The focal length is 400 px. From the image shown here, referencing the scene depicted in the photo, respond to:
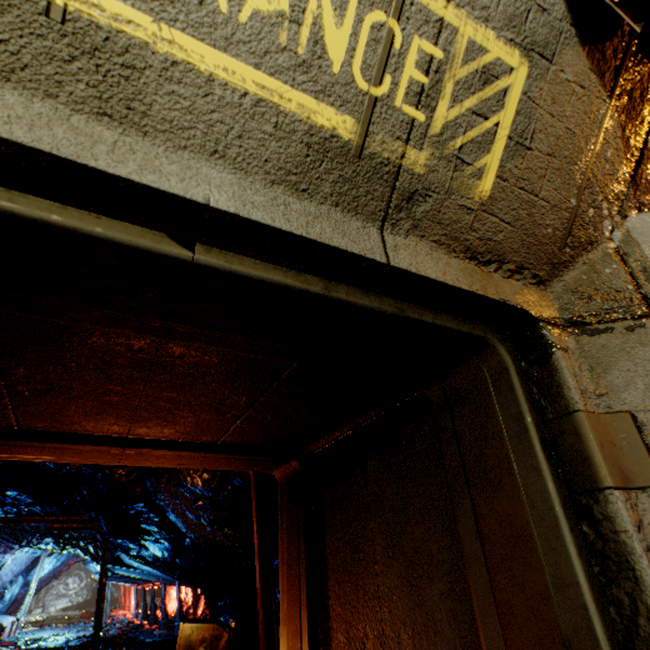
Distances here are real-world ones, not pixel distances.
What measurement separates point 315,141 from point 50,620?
3936 cm

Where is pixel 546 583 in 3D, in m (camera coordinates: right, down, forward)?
(0.54, 0.63, 0.97)

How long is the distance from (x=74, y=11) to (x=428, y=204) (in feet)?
2.68

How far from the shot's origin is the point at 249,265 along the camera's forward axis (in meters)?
0.89

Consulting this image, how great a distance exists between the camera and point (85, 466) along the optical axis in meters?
9.46

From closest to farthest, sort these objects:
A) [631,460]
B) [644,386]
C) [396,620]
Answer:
1. [631,460]
2. [644,386]
3. [396,620]

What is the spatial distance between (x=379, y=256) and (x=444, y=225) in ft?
0.84

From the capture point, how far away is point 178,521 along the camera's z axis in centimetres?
987

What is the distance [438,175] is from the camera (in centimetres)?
105

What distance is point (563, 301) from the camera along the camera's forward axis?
1257mm

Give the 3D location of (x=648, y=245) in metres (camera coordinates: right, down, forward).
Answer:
(1.05, -0.26, 1.31)

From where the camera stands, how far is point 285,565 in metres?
2.20

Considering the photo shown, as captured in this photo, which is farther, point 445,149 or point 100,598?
point 100,598

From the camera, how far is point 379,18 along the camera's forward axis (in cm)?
91

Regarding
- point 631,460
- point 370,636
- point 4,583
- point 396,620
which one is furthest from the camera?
point 4,583

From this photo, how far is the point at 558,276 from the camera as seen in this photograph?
130 cm

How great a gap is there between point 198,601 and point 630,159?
77.3 feet

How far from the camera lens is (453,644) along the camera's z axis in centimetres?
122

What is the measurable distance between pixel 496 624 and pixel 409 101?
1.37m

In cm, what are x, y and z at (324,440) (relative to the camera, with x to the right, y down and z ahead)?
(0, 62, 212)

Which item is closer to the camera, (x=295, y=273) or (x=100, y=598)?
(x=295, y=273)

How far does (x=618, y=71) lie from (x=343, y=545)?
2057 millimetres

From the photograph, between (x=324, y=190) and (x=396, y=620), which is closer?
(x=324, y=190)
